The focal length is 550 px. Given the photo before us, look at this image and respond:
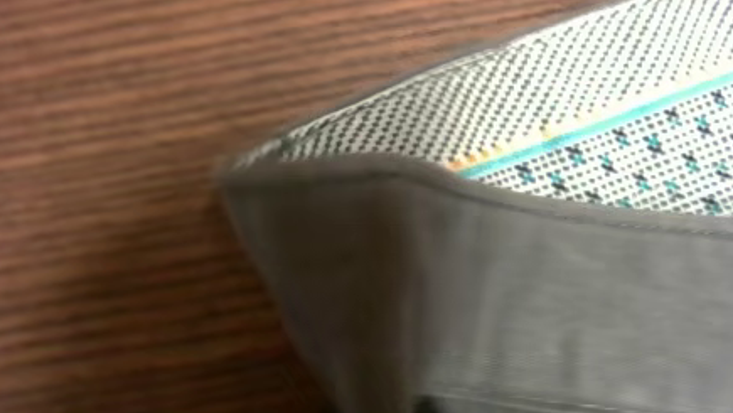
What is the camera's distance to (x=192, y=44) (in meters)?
0.108

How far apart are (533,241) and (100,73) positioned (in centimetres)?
8.8

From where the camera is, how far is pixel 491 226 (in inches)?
3.95

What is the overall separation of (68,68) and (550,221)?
96 mm

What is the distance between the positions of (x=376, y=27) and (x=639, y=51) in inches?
2.03

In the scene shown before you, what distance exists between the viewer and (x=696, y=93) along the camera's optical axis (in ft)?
0.339

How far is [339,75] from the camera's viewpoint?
0.106 metres

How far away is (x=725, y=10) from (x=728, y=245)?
0.153 feet

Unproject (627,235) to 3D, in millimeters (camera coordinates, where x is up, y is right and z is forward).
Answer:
(-5, 49, 100)

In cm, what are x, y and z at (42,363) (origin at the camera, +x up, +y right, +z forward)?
(-2.8, -5.9, 10.0)

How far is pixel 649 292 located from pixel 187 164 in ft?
0.293

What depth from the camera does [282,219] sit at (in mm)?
103

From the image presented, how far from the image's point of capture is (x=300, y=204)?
103mm

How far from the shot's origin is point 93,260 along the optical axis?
0.337 ft

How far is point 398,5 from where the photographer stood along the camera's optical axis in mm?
108

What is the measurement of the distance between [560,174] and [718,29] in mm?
44

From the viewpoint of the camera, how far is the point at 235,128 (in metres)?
0.105

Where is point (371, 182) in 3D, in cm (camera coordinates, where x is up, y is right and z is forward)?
(0.4, 0.1, 10.2)
